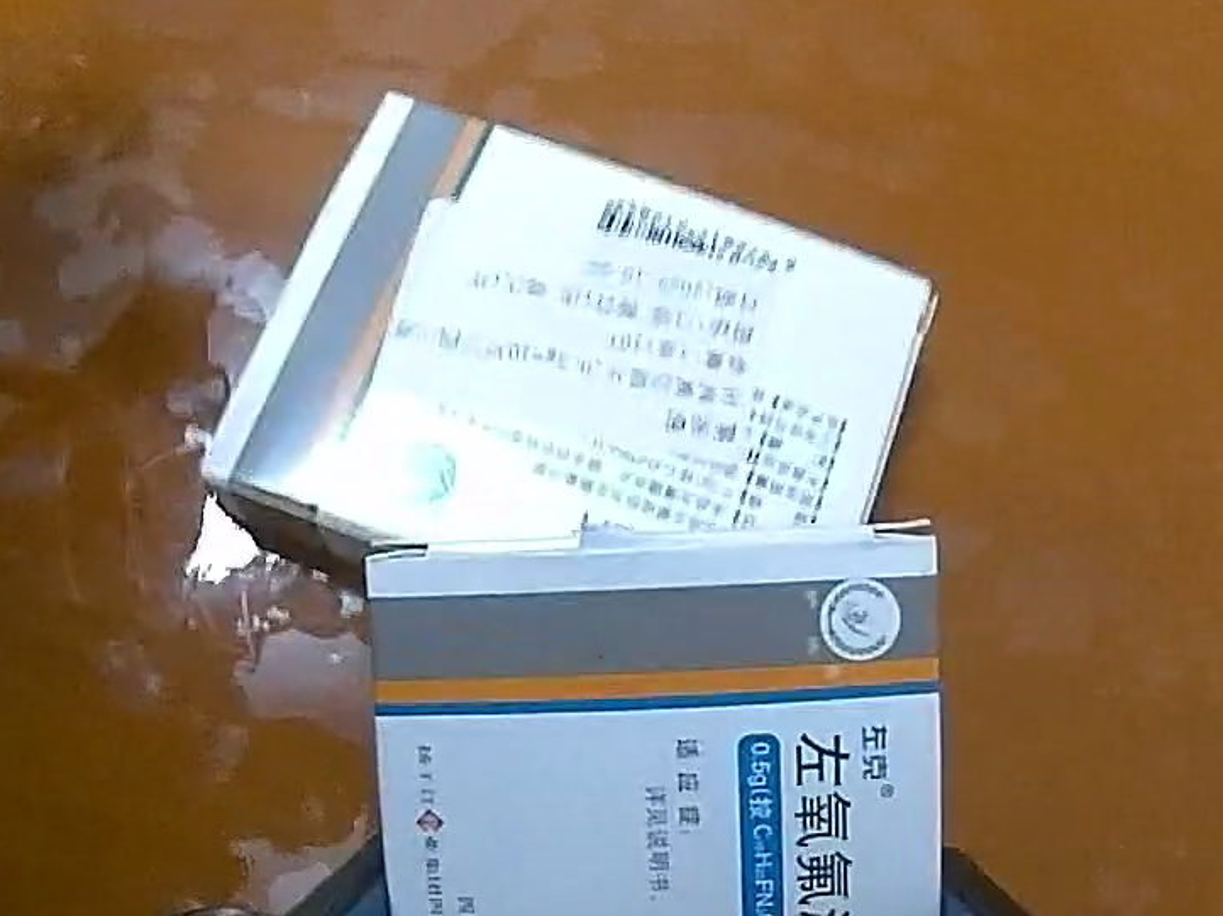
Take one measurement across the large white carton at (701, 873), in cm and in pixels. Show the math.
Physical size ≈ 5.4 cm
Endpoints: (388, 879), (939, 869)
Size in the image = sqrt((939 - 388)^2 + (879 - 869)^2) = 551 px
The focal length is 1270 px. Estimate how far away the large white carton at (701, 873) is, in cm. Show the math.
Depth = focal length * physical size / size in the image = 1270 * 5.4 / 551 = 12.4 cm
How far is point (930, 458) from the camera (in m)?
0.185
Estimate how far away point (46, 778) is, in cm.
16.1
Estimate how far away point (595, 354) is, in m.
0.161
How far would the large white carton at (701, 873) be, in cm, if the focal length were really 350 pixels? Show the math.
Depth = focal length * physical size / size in the image = 350 * 5.4 / 551 = 3.4 cm
